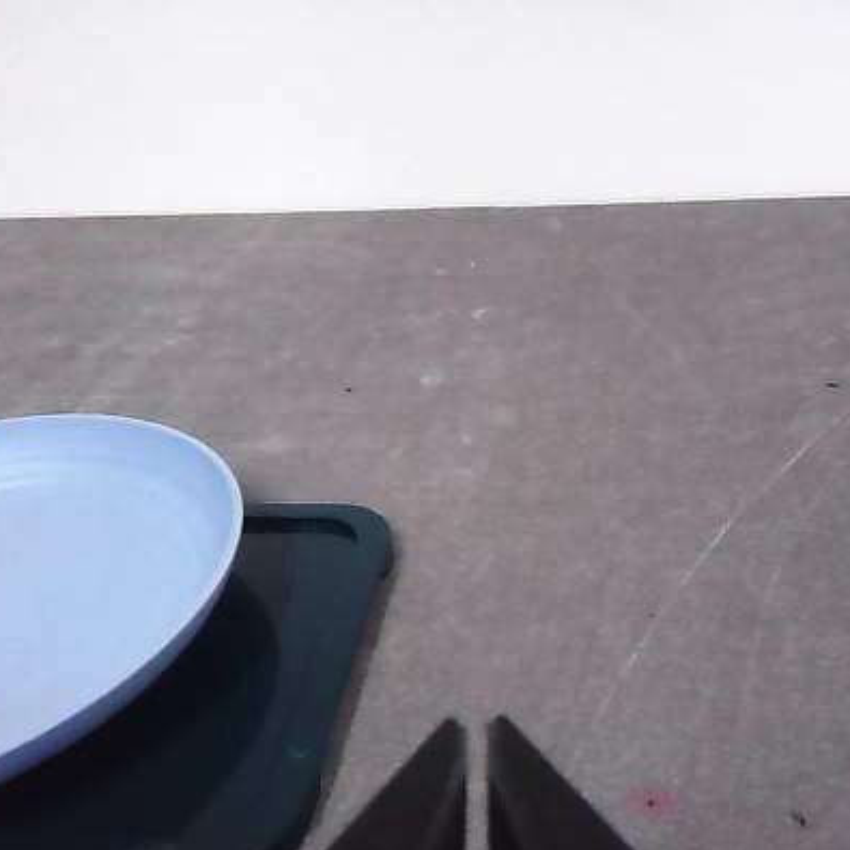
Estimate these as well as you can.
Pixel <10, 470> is 2 cm above the work surface.
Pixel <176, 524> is 2 cm above the work surface.
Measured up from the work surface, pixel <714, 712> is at 0 cm.
